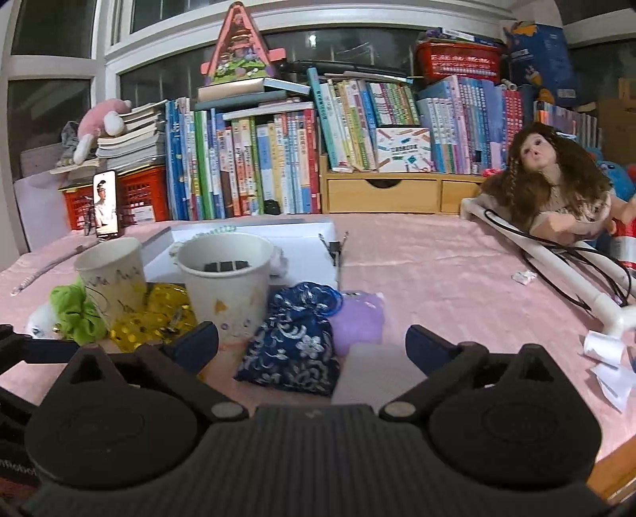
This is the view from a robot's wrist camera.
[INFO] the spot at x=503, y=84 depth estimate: 0.53 meters
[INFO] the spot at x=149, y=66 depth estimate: 0.74 meters
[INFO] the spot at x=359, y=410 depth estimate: 0.06 meters
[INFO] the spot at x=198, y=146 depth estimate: 0.61 meters
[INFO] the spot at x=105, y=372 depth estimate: 0.06 meters
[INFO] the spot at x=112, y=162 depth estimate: 0.58 meters
